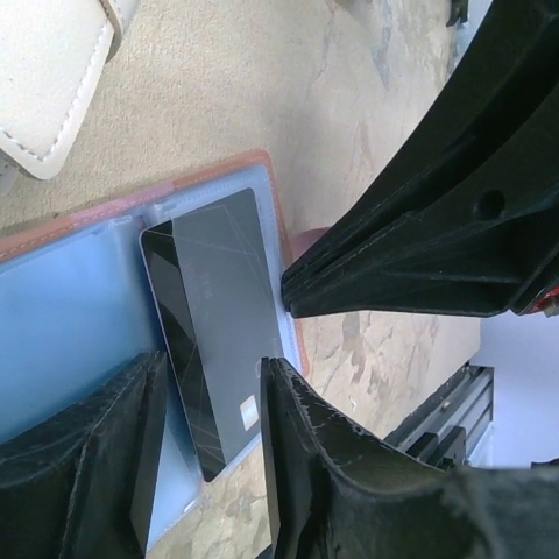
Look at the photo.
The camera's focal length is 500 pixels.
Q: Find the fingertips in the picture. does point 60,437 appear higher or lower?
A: lower
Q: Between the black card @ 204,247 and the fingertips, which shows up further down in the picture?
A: the fingertips
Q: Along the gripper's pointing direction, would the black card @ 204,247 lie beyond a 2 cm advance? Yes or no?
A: yes
